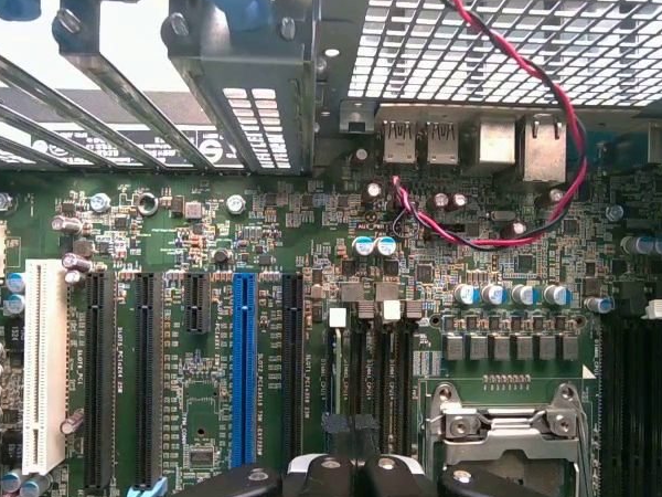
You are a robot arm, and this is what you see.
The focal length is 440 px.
The distance of the surface at (10, 452) from the surface at (166, 243) is about 109 millimeters.
The distance from the camera to the surface at (264, 160) is 169 millimeters.
The camera's distance to the surface at (33, 11) comes out to 80 millimeters.
Between the surface at (172, 84) and the surface at (223, 381), the more distant from the lens is the surface at (223, 381).
